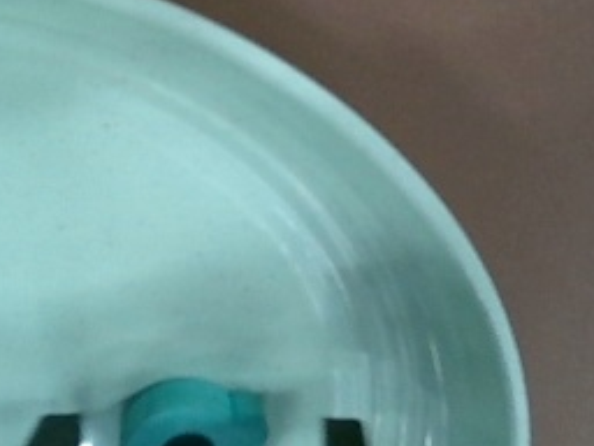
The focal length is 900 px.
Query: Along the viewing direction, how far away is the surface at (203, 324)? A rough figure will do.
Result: The depth of the surface at (203, 324) is 6 inches.
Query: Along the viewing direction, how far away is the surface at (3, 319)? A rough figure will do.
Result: The depth of the surface at (3, 319) is 6 inches.
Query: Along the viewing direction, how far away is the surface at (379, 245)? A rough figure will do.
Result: The depth of the surface at (379, 245) is 6 inches.
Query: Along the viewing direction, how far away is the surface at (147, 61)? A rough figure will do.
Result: The depth of the surface at (147, 61) is 5 inches.
